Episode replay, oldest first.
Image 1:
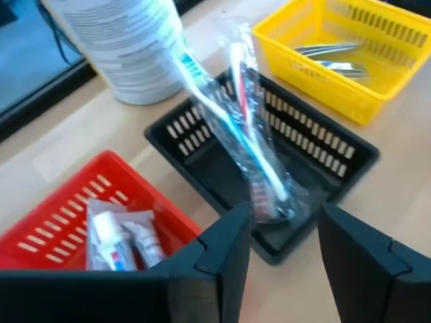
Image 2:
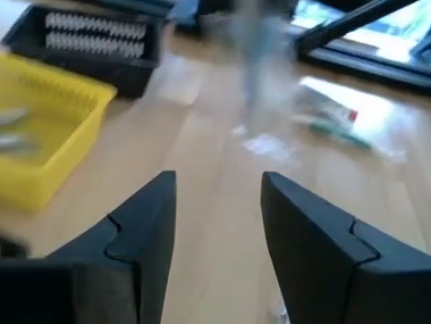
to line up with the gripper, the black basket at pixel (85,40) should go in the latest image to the right.
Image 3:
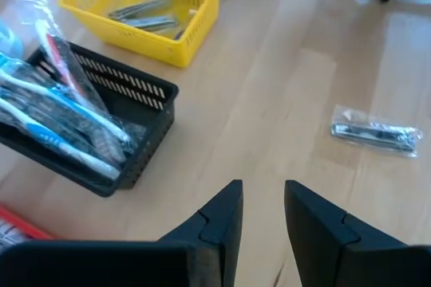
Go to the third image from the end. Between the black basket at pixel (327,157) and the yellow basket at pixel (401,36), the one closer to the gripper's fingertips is the black basket.
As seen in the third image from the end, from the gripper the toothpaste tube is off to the left.
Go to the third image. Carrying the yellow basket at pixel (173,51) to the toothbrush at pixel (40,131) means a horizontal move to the left in the frame.
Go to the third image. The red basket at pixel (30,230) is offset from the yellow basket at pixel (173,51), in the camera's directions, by 107 mm left, 169 mm down and 54 mm back.
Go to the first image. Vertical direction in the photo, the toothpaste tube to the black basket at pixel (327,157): up.
